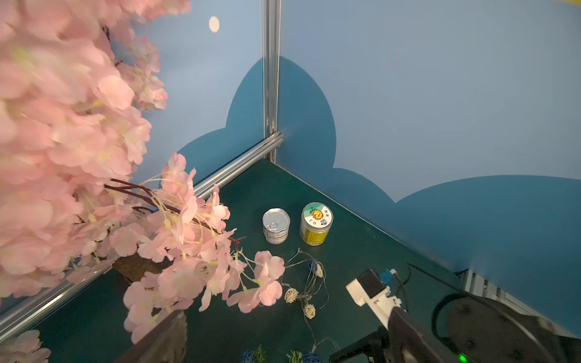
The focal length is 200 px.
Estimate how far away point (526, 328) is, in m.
0.169
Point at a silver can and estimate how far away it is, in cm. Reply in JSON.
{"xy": [275, 218], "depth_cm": 54.6}
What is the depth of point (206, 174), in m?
0.622
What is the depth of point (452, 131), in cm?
41.8
